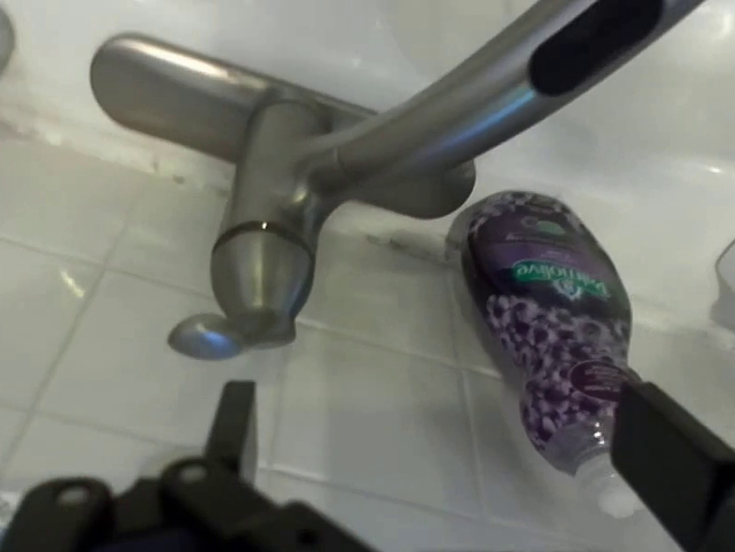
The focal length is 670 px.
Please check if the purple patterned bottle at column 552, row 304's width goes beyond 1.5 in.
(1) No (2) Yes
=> (2) Yes
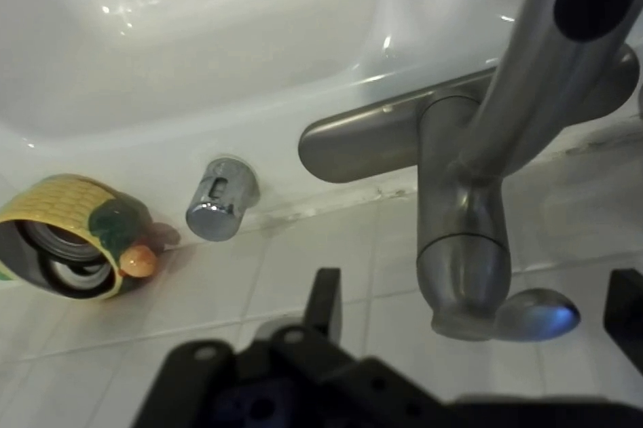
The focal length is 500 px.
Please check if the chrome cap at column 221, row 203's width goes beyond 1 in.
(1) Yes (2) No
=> (1) Yes
